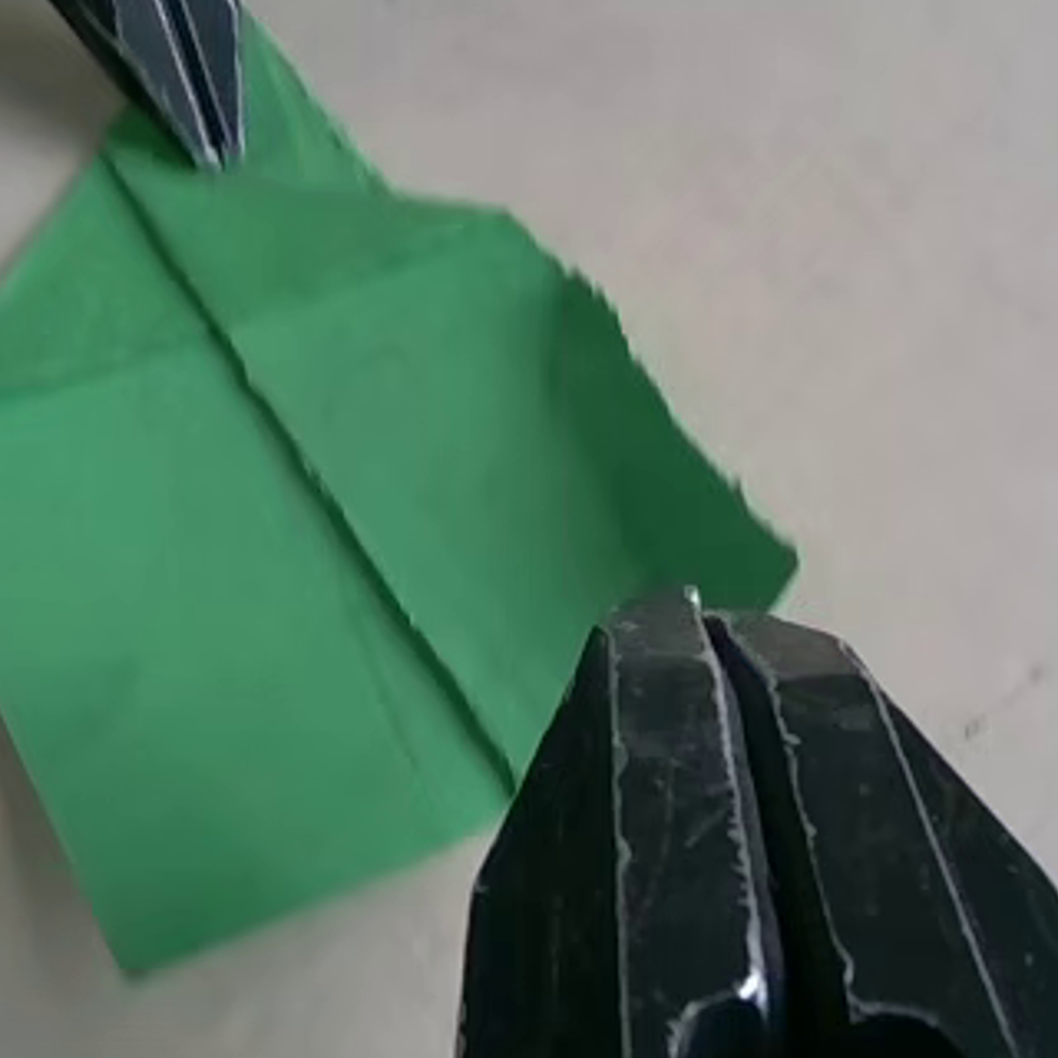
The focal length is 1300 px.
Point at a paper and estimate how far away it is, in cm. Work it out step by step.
Location: (295, 596)
Edges: (3, 717), (563, 268)
Size in the image = √((563 − 3)² + (717 − 268)²) = 718 px
True size ≈ 8.6 cm
Distance = focal length × true size ÷ size in the image = 1300 × 8.6 ÷ 718 = 15.6 cm
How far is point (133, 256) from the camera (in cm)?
16.7
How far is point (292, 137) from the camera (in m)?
0.182
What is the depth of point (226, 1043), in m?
0.118
